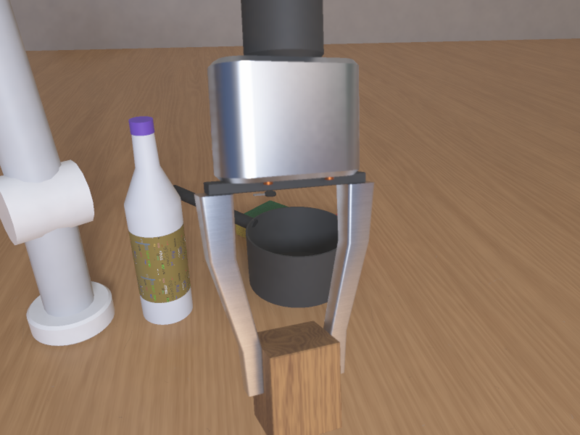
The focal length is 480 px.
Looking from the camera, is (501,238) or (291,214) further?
(501,238)

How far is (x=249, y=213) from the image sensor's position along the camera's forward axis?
0.952 meters

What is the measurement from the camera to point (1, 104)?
561mm

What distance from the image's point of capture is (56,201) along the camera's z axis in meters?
0.596

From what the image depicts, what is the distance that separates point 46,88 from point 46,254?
179.9cm

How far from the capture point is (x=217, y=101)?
22.8cm

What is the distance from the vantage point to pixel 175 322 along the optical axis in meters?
0.714

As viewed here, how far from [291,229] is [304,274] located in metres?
0.165

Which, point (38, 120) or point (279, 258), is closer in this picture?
point (38, 120)

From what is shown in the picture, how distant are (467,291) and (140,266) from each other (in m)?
0.519

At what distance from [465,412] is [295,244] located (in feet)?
1.352

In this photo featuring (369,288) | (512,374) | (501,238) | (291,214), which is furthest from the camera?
(501,238)

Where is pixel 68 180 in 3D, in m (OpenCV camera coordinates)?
(-0.283, -0.047, 0.609)

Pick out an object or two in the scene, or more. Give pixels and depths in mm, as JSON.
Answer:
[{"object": "pot", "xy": [288, 239], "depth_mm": 875}, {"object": "block", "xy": [299, 380], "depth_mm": 258}, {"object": "bottle", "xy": [156, 232], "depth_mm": 640}]

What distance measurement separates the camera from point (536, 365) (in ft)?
2.094

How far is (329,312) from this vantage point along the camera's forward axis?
280mm

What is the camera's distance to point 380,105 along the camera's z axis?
186.6 cm

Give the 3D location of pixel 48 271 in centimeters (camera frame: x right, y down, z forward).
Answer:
(-32.3, 7.2, 63.7)
